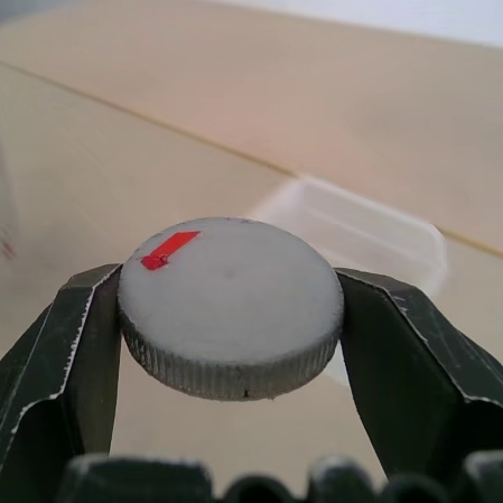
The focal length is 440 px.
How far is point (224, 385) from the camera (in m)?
0.08
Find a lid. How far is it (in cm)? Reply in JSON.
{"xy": [230, 303], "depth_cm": 8.9}
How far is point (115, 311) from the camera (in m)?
0.09
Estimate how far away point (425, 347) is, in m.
0.07
